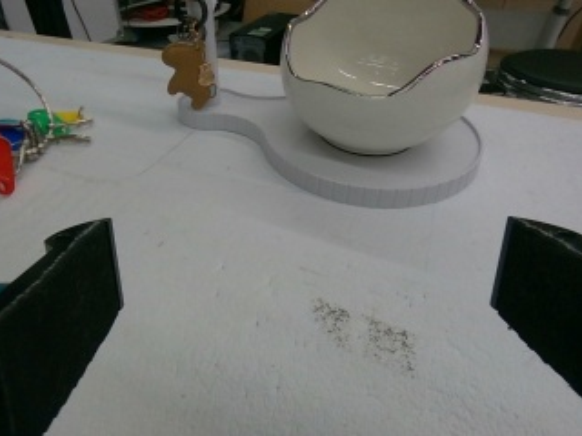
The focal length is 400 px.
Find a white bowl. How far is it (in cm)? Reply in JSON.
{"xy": [382, 66], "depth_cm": 31.1}
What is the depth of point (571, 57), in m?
1.028
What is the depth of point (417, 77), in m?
0.220
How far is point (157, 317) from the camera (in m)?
0.196
